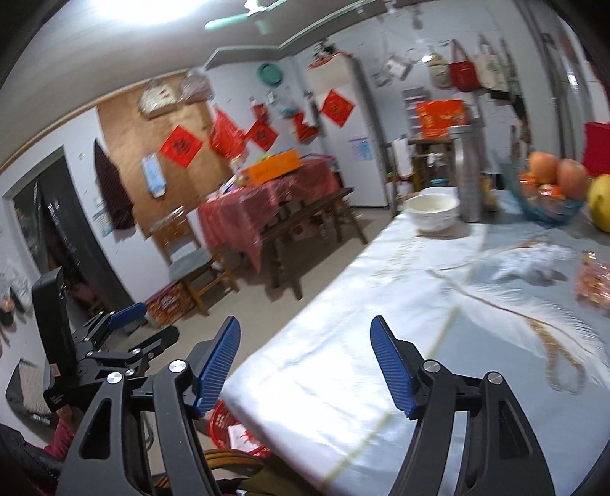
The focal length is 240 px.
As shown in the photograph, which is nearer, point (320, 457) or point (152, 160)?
point (320, 457)

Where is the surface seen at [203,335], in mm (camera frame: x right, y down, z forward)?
(-744, 544, 1521)

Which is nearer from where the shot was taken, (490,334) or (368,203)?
(490,334)

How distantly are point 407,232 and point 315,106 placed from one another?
253.8 centimetres

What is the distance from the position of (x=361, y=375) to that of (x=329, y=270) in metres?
1.544

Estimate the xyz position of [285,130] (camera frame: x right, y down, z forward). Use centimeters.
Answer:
(-25.6, -156.9, 253.7)

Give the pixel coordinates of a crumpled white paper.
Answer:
(533,263)

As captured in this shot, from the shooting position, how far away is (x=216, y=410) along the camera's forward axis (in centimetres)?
52.0

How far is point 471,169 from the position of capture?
35.9 centimetres

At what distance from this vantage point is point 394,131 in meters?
2.090

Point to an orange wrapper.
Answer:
(594, 282)

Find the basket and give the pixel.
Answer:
[228, 423]

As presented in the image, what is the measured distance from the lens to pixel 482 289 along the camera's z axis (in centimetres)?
25.4

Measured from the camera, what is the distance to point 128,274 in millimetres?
1593

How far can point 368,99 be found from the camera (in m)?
1.975

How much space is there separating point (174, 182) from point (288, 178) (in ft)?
3.602

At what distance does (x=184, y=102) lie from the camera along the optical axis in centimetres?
161.7

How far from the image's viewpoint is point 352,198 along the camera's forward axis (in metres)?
2.671

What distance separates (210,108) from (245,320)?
6.677 feet

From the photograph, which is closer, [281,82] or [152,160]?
[152,160]
